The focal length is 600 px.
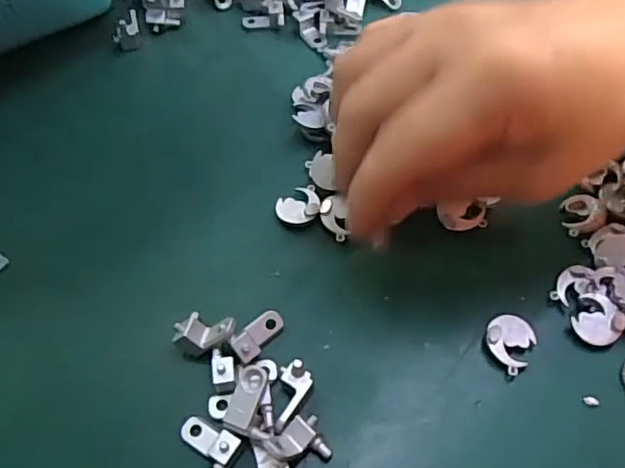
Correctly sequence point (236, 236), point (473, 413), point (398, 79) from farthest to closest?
point (236, 236)
point (473, 413)
point (398, 79)

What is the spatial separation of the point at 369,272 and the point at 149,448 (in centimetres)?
10.8

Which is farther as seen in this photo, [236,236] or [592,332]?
[236,236]

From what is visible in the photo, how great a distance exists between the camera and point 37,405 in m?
0.22

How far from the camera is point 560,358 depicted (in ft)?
0.75

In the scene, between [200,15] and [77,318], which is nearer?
[77,318]

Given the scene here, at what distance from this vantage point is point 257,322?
9.24 inches

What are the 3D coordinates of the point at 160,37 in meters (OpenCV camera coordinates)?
(-0.084, -0.109, 0.333)

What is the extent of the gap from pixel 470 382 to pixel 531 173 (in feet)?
0.28

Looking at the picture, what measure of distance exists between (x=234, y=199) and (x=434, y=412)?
0.411 feet

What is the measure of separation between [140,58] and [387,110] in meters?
0.18

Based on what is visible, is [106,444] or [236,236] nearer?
[106,444]

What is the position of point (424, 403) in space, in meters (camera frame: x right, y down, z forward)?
(0.042, 0.064, 0.225)

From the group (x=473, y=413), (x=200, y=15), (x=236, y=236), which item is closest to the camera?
(x=473, y=413)

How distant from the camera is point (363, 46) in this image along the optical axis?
21.3cm

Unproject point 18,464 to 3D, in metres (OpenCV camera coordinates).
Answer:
(-0.102, 0.080, 0.211)

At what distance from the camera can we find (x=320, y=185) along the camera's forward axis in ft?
0.88

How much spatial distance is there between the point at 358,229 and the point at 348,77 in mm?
54

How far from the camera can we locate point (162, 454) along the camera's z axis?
0.695 feet

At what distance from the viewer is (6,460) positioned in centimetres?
21.2

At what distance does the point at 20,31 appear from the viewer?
30.9 cm

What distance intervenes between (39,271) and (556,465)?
0.21 metres

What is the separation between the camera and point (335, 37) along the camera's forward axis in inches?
13.11
